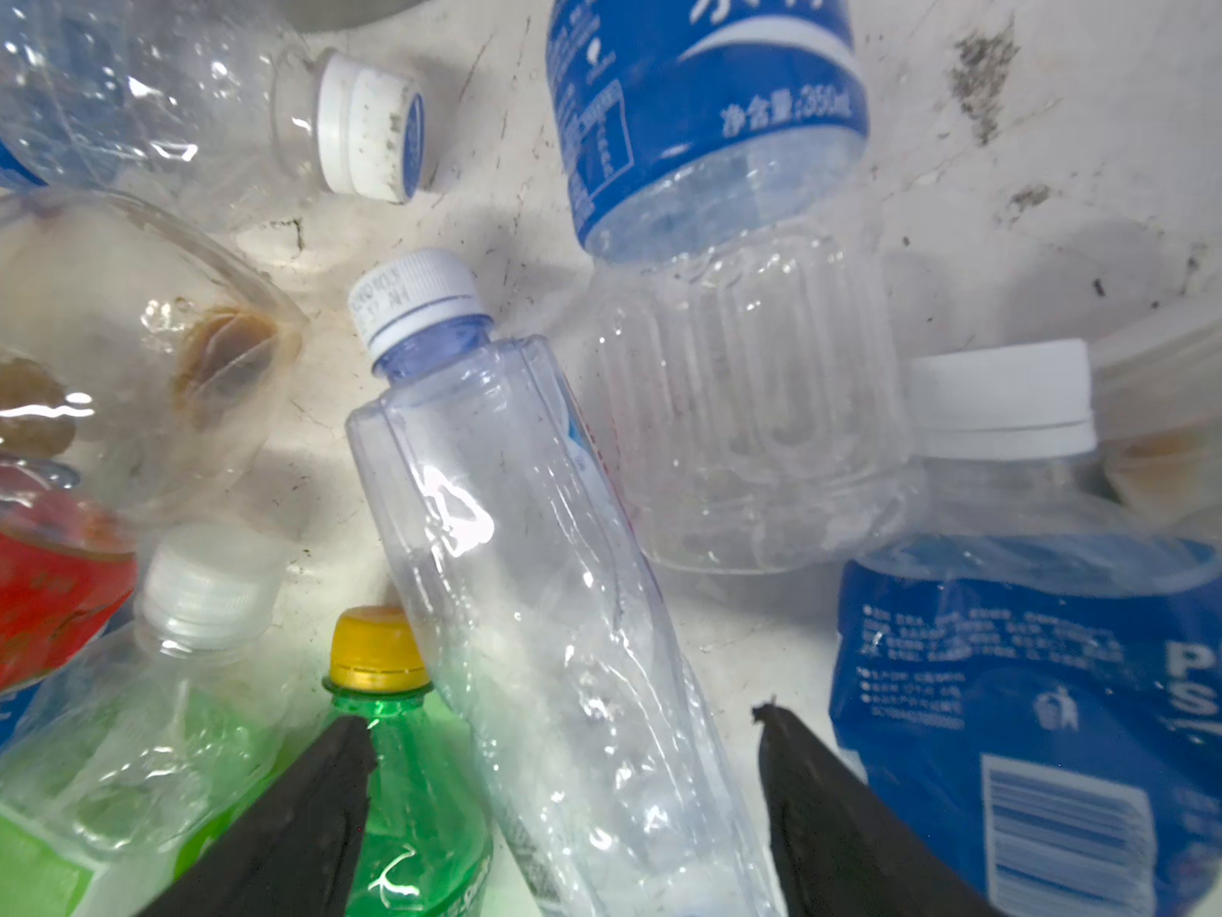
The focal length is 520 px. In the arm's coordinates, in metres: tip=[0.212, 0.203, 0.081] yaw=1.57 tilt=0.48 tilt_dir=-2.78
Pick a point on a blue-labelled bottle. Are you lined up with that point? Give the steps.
Blue-labelled bottle: pixel (532, 603)
Where the gripper would land: (567, 690)
Gap right in the image ≈ -0.008 m
Gap up in the image ≈ 0.017 m
Image right, in the arm's axes = (cos(yaw), sin(yaw)) = (cos(1.57), sin(1.57)) = (0.001, 1.000)
Image up, in the arm's axes = (-sin(yaw), cos(yaw)) = (-1.000, 0.001)
Move = gap right × image right + gap up × image up = -0.008 × (0.001, 1.000) + 0.017 × (-1.000, 0.001) = (-0.017, -0.008) m
Target = tip + move = (0.212, 0.203) + (-0.017, -0.008) = (0.195, 0.195) m
Distance to move = √((-0.017)² + (-0.008)²) = 0.019 m
Lined up (within 0.02 m)? 0.019 < 0.02, so yes
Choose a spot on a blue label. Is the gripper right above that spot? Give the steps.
Blue label: pixel (675, 78)
Where the gripper would land: (567, 690)
Gap right in the image ≈ 0.023 m
Gap up in the image ≈ 0.112 m
Image right, in the arm's axes = (cos(yaw), sin(yaw)) = (cos(1.57), sin(1.57)) = (0.001, 1.000)
Image up, in the arm's axes = (-sin(yaw), cos(yaw)) = (-1.000, 0.001)
Move = gap right × image right + gap up × image up = 0.023 × (0.001, 1.000) + 0.112 × (-1.000, 0.001) = (-0.112, 0.023) m
Target = tip + move = (0.212, 0.203) + (-0.112, 0.023) = (0.100, 0.226) m
Distance to move = √((-0.112)² + 0.023²) = 0.114 m
Lined up (within 0.02 m)? 0.114 ≥ 0.02, so no
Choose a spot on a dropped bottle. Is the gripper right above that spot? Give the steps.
Dropped bottle: pixel (425, 848)
Where the gripper would land: (567, 690)
Gap right in the image ≈ -0.039 m
Gap up in the image ≈ -0.048 m
Image right, in the arm's axes = (cos(yaw), sin(yaw)) = (cos(1.57), sin(1.57)) = (0.001, 1.000)
Image up, in the arm's axes = (-sin(yaw), cos(yaw)) = (-1.000, 0.001)
Move = gap right × image right + gap up × image up = -0.039 × (0.001, 1.000) + (-0.048) × (-1.000, 0.001) = (0.048, -0.039) m
Target = tip + move = (0.212, 0.203) + (0.048, -0.039) = (0.260, 0.164) m
Distance to move = √(0.048² + (-0.039)²) = 0.062 m
Lined up (within 0.02 m)? 0.062 ≥ 0.02, so no
